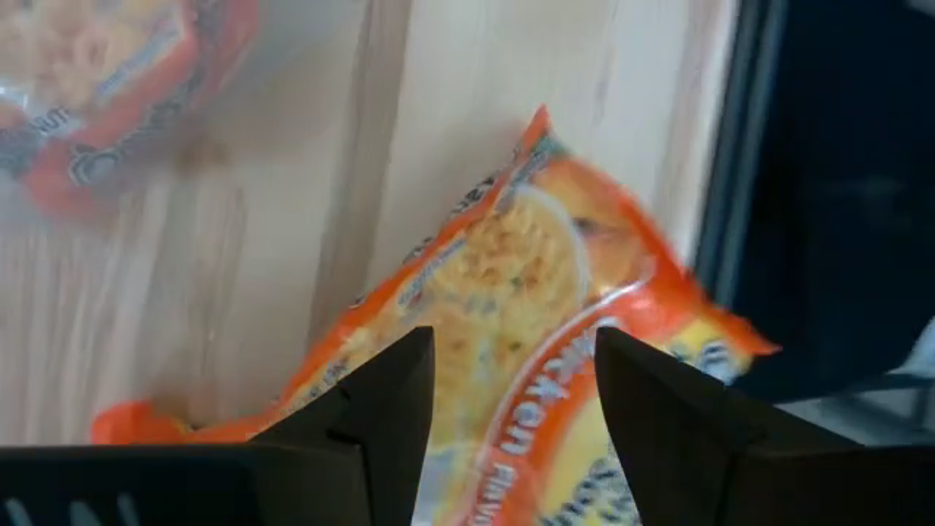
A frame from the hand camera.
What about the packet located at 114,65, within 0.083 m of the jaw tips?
No
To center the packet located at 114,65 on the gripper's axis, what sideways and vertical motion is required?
0.117 m to the left, then 0.065 m up
